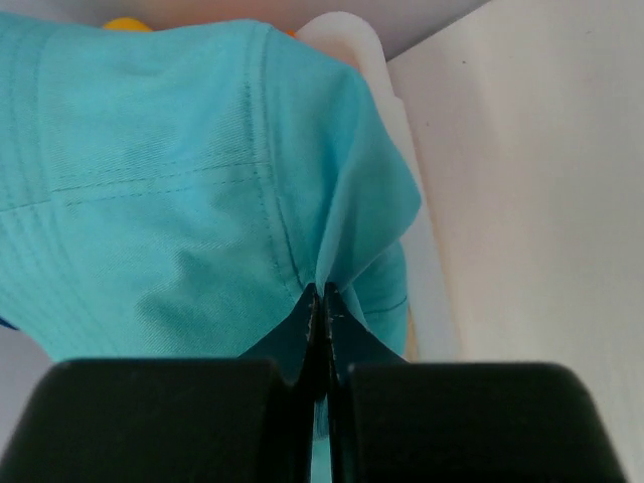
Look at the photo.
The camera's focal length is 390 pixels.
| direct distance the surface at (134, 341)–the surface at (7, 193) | 0.07m |
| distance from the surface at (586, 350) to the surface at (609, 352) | 0.01m |
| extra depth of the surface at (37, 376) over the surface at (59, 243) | 0.24m |
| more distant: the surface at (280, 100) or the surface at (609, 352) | The surface at (609, 352) |
